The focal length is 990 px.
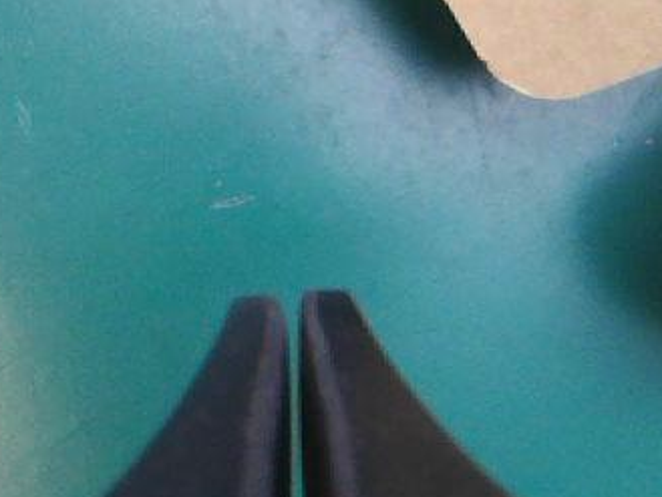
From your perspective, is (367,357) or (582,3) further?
(582,3)

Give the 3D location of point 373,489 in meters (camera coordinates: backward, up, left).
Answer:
(-0.080, -0.018, -0.003)

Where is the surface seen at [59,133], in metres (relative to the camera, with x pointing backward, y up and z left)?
(-0.220, 0.026, 0.061)

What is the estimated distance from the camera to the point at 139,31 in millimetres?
217

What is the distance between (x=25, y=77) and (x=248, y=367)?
14.1 cm

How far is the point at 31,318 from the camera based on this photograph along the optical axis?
226 mm

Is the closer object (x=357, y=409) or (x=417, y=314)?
(x=357, y=409)

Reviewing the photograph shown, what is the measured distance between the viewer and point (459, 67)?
0.225 metres

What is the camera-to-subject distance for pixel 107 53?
217 millimetres

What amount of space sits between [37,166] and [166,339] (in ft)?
0.160

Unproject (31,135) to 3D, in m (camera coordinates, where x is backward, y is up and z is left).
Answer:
(-0.219, 0.025, 0.067)

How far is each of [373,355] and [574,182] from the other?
0.466 feet

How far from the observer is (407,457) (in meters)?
0.084

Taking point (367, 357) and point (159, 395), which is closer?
point (367, 357)

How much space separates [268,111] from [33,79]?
53 millimetres

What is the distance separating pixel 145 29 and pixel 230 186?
0.132 ft

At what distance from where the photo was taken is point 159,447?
0.086 metres

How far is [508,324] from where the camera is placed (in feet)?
0.775

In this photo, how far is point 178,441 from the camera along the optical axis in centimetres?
8.7

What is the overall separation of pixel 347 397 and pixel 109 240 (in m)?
0.142

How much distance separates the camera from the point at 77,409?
0.231m
